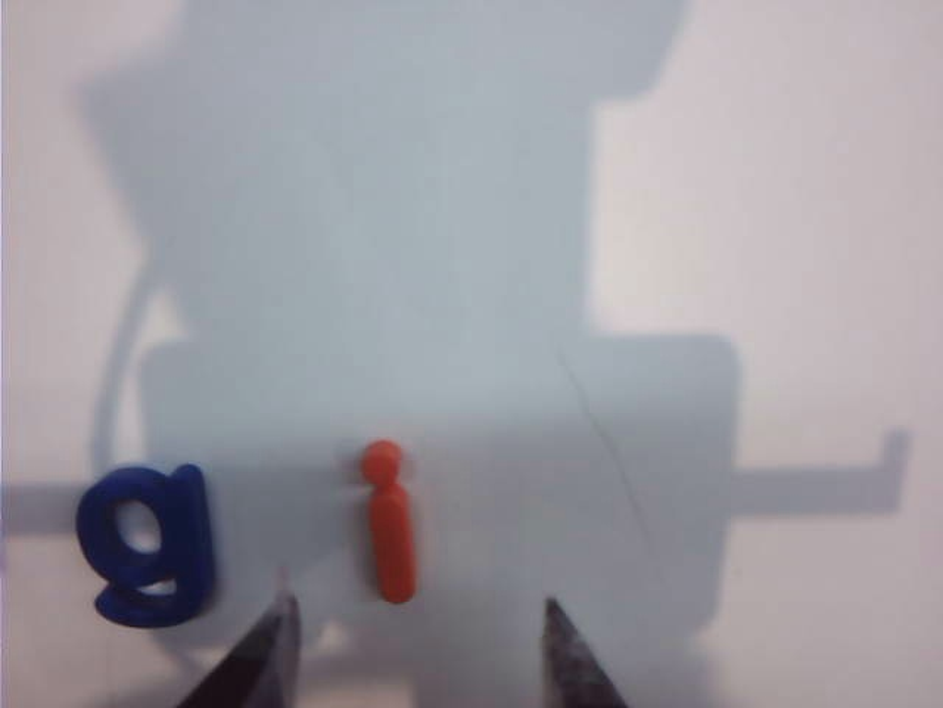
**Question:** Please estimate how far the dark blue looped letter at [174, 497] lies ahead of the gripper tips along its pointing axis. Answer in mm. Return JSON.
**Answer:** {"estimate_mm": 31}

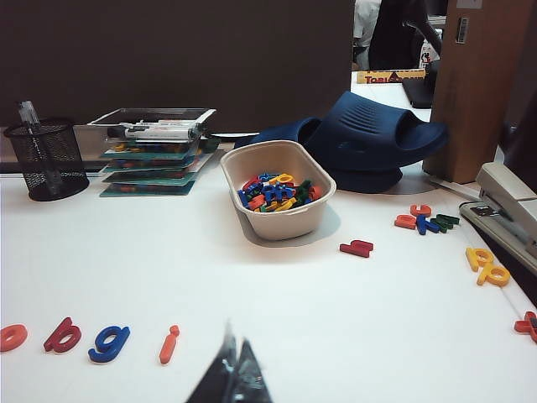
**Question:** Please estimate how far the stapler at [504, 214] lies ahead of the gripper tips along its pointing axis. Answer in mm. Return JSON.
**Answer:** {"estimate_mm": 298}

